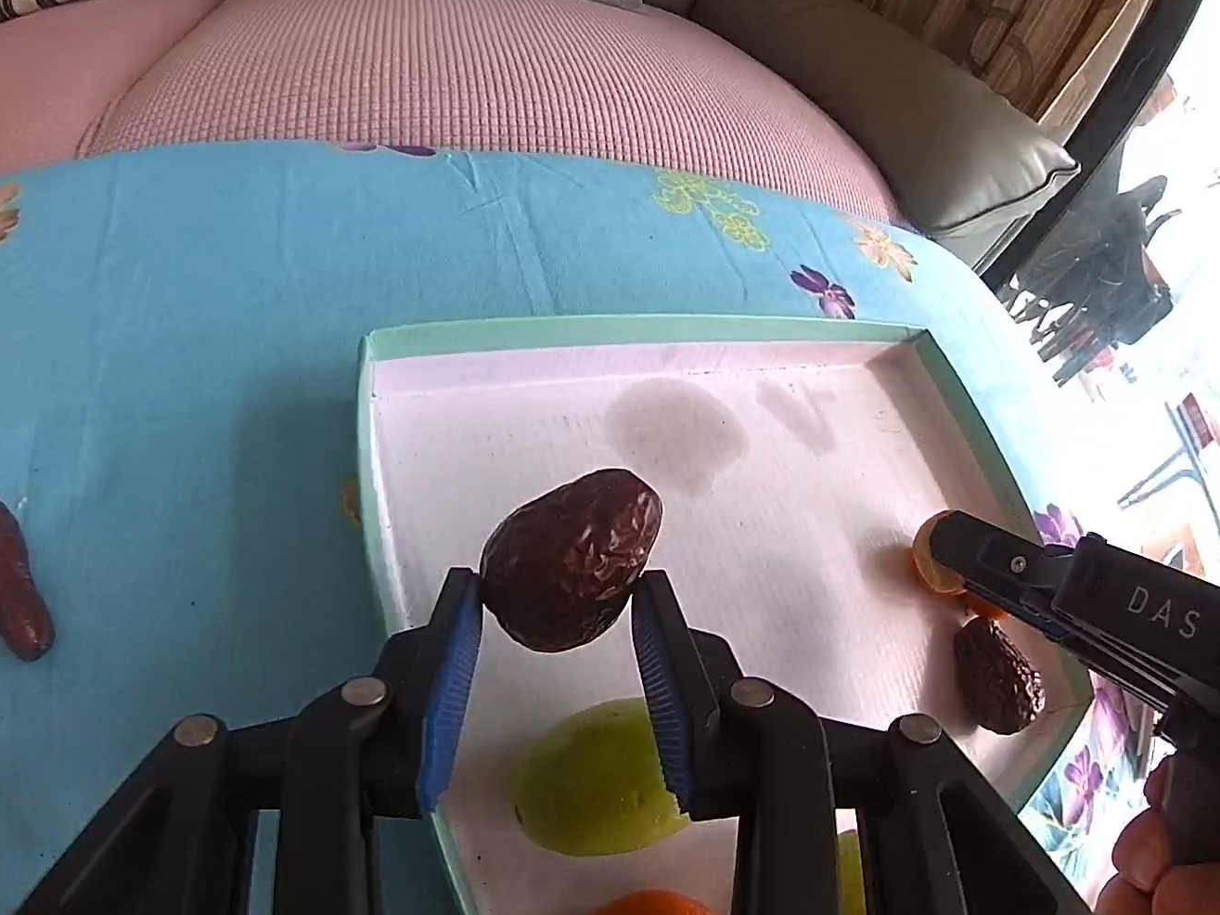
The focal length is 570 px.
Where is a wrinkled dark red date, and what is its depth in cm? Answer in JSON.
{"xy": [558, 570], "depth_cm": 10.9}
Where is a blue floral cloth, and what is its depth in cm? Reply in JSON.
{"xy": [124, 344], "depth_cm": 16.4}
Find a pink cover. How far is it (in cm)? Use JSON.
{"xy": [449, 63], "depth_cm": 33.8}
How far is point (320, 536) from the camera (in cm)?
15.5
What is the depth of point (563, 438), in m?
0.193
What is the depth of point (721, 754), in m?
0.067
